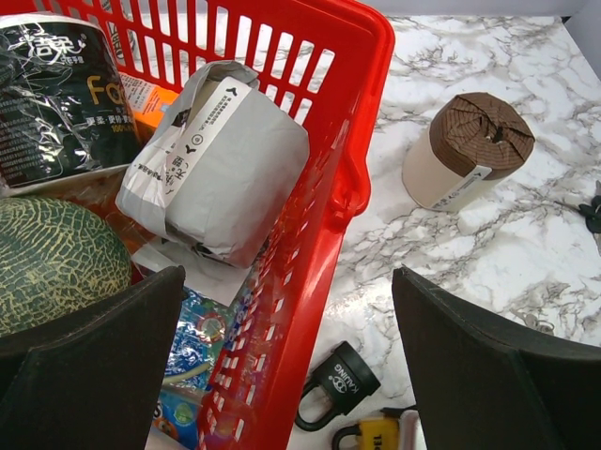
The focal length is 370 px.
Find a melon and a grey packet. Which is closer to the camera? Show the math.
Melon: pixel (47, 262), depth ≈ 21.7 cm
Grey packet: pixel (225, 159), depth ≈ 24.9 cm
Comparison: 21.7 < 24.9
Closer: melon
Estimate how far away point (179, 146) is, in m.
0.251
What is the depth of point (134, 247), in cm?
29.6
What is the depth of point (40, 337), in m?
0.079
